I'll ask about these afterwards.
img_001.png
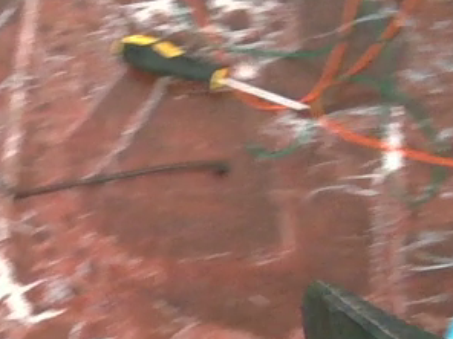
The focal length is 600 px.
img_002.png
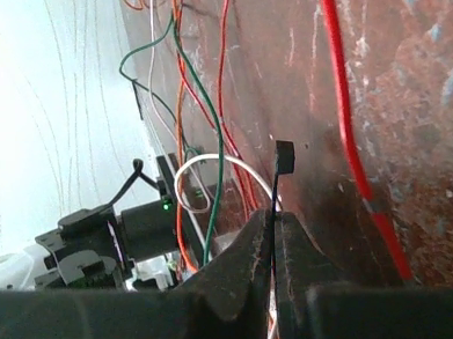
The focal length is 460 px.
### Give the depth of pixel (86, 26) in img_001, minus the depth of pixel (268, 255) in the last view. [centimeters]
38.6

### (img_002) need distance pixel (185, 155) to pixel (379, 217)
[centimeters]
29.4

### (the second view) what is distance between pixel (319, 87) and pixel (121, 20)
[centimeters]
64.7

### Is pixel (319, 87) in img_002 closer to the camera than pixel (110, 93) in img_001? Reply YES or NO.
YES.

